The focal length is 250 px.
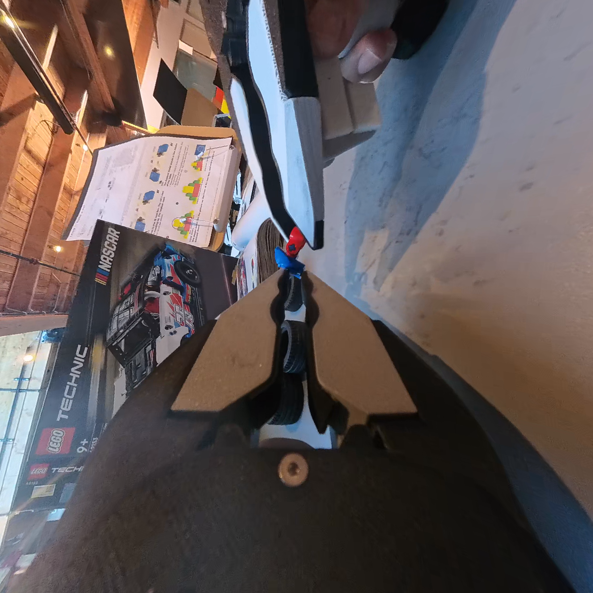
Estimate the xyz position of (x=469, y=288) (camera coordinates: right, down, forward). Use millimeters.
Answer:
(69, -3, 99)

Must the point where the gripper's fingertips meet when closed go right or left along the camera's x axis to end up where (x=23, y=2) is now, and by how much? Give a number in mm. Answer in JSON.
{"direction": "left", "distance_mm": 3608}

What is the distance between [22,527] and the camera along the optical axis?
4842 mm

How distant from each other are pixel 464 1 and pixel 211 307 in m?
0.47

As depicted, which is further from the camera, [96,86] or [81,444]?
[96,86]

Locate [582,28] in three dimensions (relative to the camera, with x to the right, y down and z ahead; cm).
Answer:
(9.4, -8.8, 8.2)

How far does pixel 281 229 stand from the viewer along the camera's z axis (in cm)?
15.5

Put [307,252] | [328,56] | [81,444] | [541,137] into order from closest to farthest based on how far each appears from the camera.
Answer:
[541,137] → [328,56] → [307,252] → [81,444]

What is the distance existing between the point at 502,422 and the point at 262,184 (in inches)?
6.11

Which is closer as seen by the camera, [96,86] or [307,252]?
[307,252]

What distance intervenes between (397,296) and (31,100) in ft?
18.82

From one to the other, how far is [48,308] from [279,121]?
6916 millimetres

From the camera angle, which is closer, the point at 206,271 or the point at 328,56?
the point at 328,56

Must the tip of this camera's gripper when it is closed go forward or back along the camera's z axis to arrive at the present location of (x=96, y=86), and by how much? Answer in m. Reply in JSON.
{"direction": "forward", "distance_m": 4.792}

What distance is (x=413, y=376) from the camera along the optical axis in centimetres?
7.4

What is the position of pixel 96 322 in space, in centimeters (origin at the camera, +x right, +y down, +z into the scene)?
(-32.9, 4.3, 41.0)

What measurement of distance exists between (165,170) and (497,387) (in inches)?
28.79

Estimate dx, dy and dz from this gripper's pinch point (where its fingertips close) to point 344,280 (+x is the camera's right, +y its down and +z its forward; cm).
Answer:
(3.5, 0.3, 2.8)

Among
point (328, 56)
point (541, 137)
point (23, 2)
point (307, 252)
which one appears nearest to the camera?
point (541, 137)

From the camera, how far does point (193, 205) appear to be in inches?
22.72

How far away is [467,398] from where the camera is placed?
92 millimetres

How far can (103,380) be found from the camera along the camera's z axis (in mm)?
413

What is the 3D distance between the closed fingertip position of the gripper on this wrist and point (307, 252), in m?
0.10

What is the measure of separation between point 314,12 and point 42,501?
63.4cm

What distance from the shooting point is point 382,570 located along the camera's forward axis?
0.126ft

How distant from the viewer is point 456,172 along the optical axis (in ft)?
0.38

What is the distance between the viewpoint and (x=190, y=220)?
57.0cm
